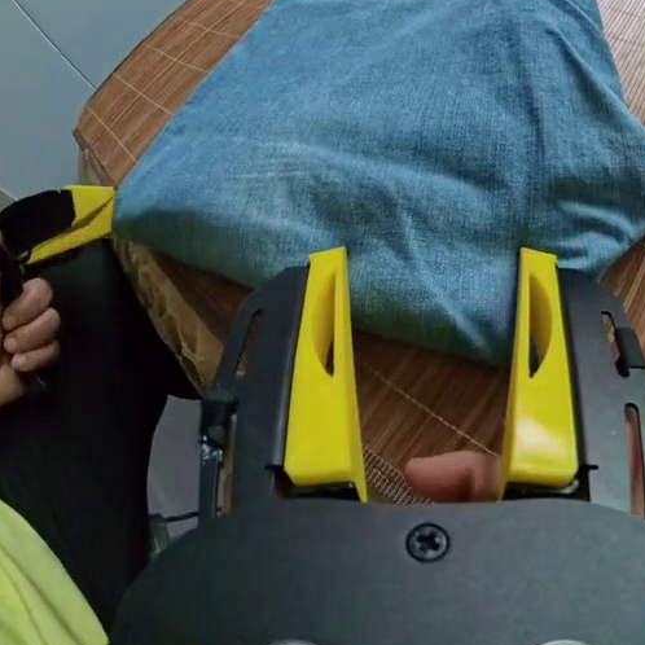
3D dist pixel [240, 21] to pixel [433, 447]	598 mm
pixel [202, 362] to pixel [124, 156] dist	320 mm
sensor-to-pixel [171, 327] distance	322 mm
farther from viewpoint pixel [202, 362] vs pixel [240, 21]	pixel [240, 21]
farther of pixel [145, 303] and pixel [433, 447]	pixel [145, 303]
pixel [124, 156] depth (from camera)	421 mm
